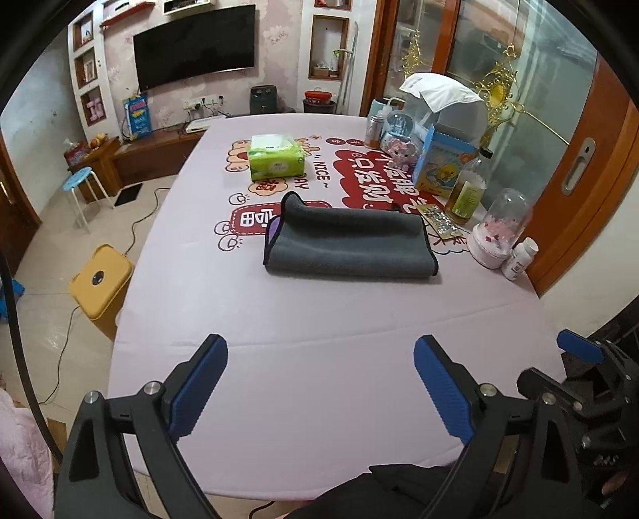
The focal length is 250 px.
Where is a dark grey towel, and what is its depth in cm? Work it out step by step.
Location: (348, 243)
Edge pixels: (265, 231), (430, 246)
Span in the image = sqrt((430 - 265)^2 + (246 - 231)^2) = 166 px
Actual span ≈ 31.6 cm
Distance from the camera = focal length * actual span / span in the image = 250 * 31.6 / 166 = 47.6 cm
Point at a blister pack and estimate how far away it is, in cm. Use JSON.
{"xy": [441, 218], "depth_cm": 51.6}
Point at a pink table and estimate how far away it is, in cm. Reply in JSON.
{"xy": [304, 339], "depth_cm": 33.6}
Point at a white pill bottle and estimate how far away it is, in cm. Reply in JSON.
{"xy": [520, 259], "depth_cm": 39.1}
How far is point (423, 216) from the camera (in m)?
0.52
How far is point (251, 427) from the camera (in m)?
0.26
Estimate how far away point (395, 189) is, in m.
0.58
